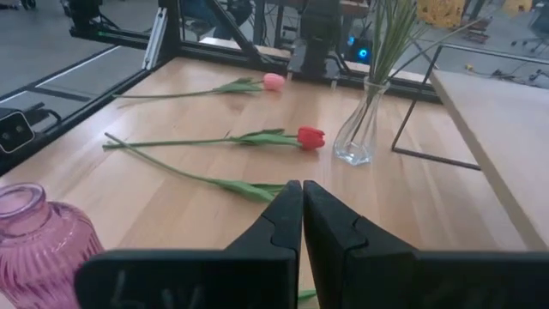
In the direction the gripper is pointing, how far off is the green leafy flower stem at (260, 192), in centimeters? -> 21.4
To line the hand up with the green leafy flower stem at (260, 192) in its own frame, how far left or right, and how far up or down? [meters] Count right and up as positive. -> [-0.027, -0.114]
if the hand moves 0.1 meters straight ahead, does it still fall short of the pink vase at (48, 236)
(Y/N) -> N.
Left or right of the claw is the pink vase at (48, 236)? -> left
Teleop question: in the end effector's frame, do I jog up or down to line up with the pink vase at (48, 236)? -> down
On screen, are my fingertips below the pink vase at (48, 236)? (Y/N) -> N.
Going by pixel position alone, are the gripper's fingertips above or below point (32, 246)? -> Above.
